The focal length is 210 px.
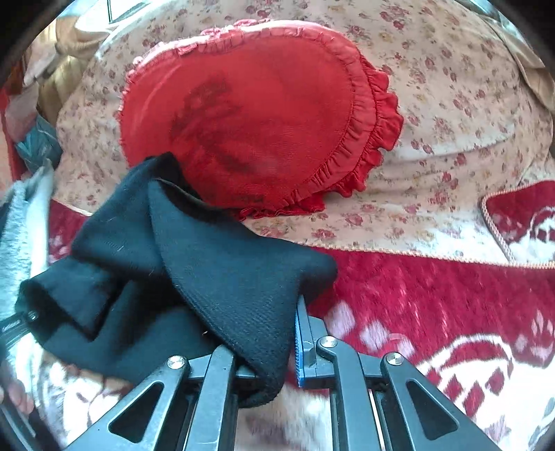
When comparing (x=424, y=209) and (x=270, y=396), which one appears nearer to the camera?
(x=270, y=396)

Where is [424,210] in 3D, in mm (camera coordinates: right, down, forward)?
(245, -61, 297)

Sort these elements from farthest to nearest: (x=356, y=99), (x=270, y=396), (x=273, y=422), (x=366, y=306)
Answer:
(x=356, y=99) > (x=366, y=306) > (x=273, y=422) > (x=270, y=396)

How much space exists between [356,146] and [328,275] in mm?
177

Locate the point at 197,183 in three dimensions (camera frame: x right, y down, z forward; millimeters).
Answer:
(-107, -83, 260)

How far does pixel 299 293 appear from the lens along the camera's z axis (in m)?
0.118

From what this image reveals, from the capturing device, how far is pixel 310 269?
13.4cm

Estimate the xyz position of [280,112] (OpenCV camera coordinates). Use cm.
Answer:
(0.2, -14.6, 20.2)

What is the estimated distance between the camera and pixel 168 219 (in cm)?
14.7

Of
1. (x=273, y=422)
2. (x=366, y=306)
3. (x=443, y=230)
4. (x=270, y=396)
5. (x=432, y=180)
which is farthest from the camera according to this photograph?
(x=432, y=180)

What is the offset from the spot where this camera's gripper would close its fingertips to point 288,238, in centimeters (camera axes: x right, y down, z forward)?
(1.0, -4.5, 12.5)

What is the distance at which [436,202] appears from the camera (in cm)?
30.3

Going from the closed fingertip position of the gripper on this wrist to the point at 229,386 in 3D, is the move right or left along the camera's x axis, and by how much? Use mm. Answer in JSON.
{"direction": "left", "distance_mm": 18}

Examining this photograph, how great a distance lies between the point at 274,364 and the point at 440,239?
27.0 centimetres

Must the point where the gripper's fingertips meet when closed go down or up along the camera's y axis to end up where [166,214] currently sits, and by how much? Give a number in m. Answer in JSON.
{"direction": "up", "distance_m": 0.061}

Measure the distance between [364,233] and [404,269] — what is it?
3.41 inches

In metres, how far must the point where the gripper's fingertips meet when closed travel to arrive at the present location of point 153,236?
0.106

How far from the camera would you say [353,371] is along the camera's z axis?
0.207ft

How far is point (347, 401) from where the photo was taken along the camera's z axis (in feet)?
0.164

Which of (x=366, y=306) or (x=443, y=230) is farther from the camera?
(x=443, y=230)

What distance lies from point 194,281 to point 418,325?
163 millimetres

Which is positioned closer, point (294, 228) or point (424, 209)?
point (294, 228)

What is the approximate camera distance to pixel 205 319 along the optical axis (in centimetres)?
8.8

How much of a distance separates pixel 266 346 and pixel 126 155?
0.347 m

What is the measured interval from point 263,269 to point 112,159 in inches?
19.44

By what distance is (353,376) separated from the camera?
0.199ft

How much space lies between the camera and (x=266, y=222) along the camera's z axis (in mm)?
284
